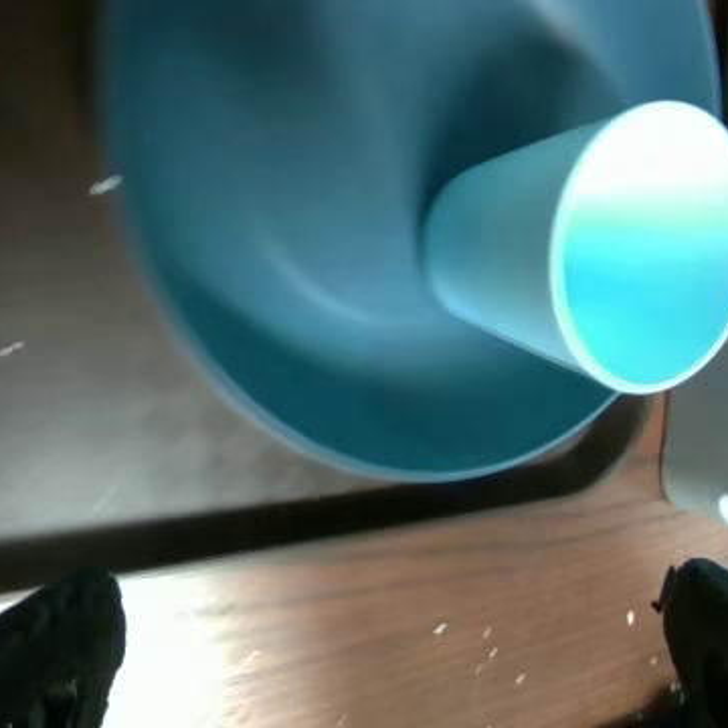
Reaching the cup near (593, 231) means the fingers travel 6.9 cm to the right, 1.5 cm up and 14.9 cm forward.
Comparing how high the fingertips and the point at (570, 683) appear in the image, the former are higher.
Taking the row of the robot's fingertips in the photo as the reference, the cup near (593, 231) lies above it.
